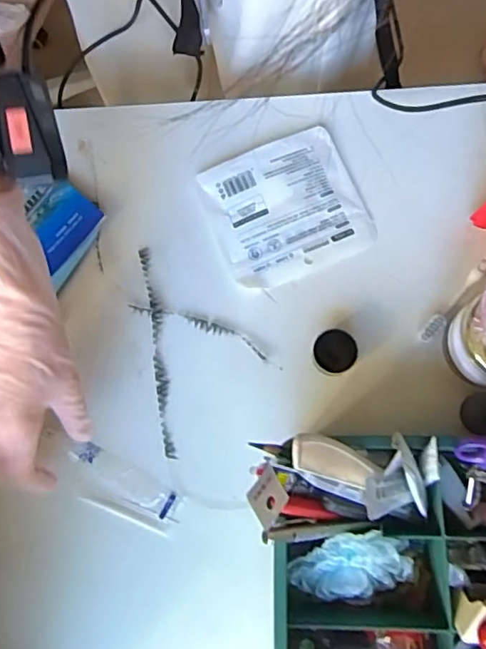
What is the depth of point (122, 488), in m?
0.46
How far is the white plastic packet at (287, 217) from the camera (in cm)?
51.1
